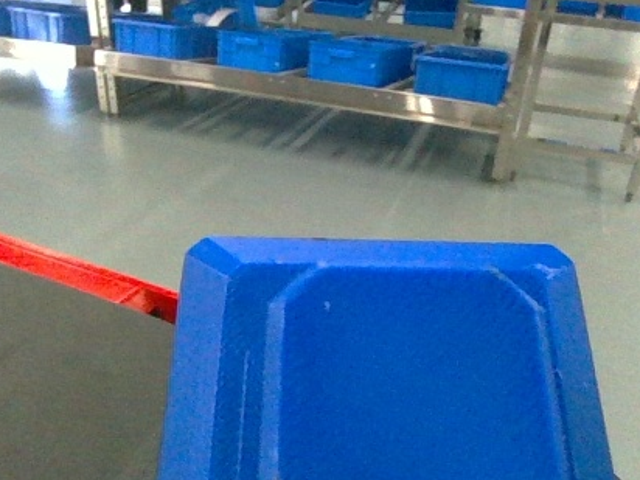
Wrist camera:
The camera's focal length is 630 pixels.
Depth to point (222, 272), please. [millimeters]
Its depth is about 67 mm.
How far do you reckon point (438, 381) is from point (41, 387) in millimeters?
I get 383 mm.
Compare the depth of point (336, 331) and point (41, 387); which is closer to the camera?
Closer: point (336, 331)
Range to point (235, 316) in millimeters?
65 mm or so.
